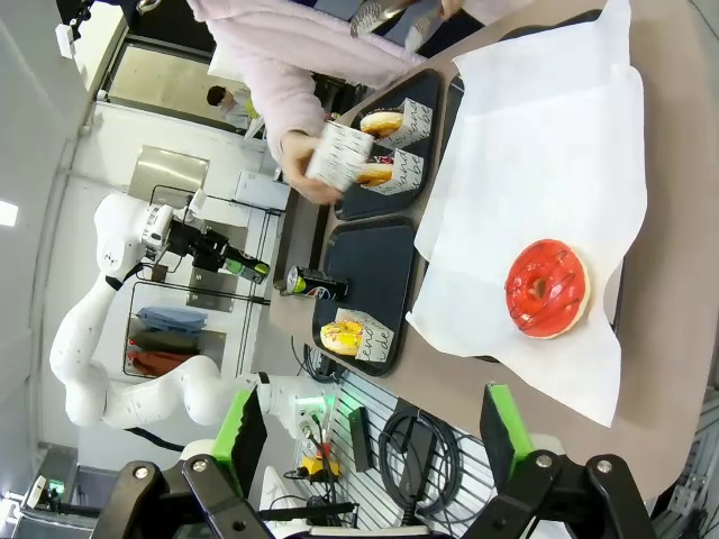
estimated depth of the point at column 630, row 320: 31.7 cm.
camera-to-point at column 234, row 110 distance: 298.5 cm.
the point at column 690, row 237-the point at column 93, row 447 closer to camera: The point at column 690, row 237.
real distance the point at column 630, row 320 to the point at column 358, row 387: 65.9 cm.
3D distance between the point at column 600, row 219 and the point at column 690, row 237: 8.9 cm.
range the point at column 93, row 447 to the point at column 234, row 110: 331.2 cm.
